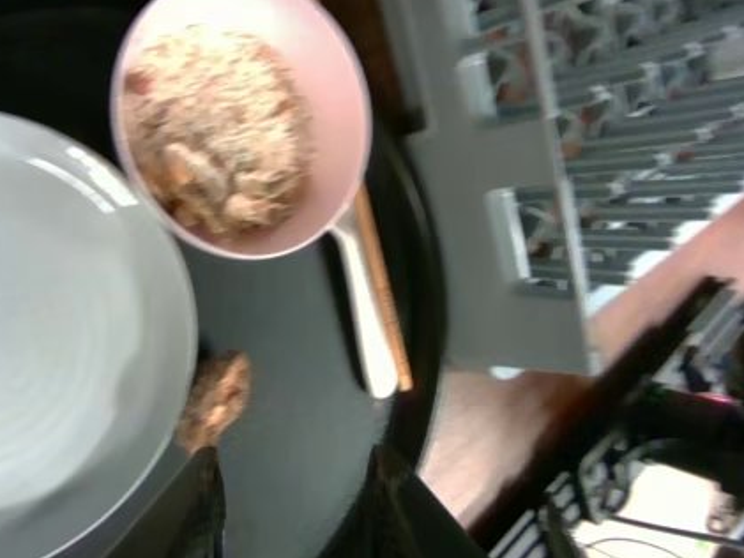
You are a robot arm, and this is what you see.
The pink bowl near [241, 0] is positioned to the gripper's left.
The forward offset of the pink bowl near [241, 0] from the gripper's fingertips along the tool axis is 21 cm.
